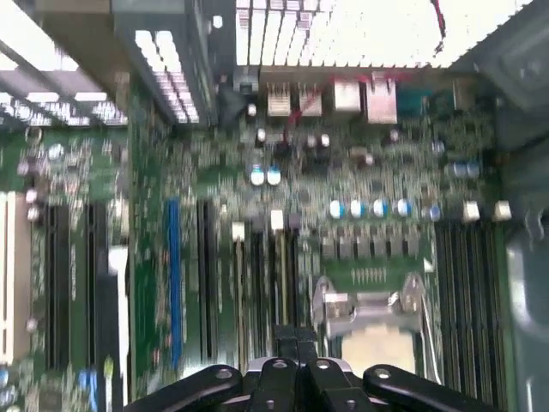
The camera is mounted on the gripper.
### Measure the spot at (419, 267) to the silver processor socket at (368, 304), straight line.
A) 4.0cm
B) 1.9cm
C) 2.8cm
A

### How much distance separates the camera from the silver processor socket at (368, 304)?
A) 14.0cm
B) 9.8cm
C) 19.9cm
C

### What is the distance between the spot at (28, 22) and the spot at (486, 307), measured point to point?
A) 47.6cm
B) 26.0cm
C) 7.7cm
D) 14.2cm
B

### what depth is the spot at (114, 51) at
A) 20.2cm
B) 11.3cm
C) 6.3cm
B

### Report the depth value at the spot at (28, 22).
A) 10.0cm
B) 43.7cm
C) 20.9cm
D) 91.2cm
A

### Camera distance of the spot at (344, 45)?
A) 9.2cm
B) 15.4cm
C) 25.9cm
B

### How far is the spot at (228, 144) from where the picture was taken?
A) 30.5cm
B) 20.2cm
B

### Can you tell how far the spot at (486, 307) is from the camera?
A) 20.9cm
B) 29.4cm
A

